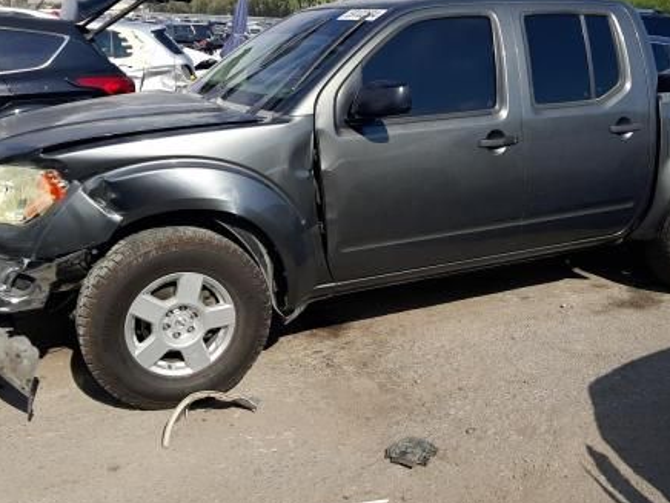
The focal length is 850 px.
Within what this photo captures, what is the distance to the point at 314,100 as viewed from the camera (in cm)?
409

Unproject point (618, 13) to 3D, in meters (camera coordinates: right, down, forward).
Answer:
(1.71, -1.44, 5.01)

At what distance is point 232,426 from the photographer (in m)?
3.82

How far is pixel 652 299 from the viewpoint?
5333mm

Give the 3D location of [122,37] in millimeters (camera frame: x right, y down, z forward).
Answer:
(-2629, -2648, 10645)

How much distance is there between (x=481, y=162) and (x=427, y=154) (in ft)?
1.12

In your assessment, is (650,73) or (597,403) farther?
(650,73)

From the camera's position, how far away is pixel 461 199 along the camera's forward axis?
4.46 metres

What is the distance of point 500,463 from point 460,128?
1754mm

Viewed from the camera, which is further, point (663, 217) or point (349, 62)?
point (663, 217)

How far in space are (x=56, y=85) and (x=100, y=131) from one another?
10.1 feet

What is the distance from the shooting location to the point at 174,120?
13.3 ft

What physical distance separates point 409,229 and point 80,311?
1.64 meters

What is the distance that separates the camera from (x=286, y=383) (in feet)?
13.9

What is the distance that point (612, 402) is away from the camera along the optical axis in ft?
13.1

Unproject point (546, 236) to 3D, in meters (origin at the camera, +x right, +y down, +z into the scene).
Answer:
(1.21, -0.09, 4.81)

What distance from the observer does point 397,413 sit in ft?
12.9

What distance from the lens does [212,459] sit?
357cm

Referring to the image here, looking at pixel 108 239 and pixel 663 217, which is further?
pixel 663 217

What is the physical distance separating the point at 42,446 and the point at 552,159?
9.60 ft

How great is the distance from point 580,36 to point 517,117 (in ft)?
2.48
